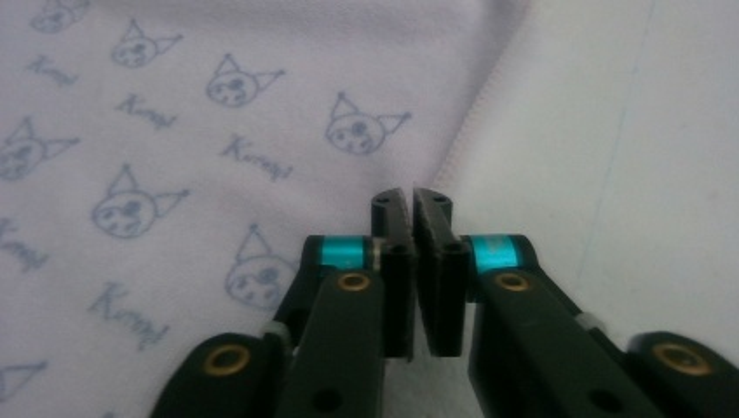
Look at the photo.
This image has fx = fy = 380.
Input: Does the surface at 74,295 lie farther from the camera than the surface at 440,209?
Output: Yep
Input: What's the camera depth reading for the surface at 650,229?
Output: 11.1 cm
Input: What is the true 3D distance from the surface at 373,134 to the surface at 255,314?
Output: 7.0 cm
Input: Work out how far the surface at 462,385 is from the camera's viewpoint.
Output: 8.1 cm
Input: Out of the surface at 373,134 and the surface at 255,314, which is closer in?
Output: The surface at 255,314
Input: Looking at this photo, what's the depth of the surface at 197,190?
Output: 12.5 cm
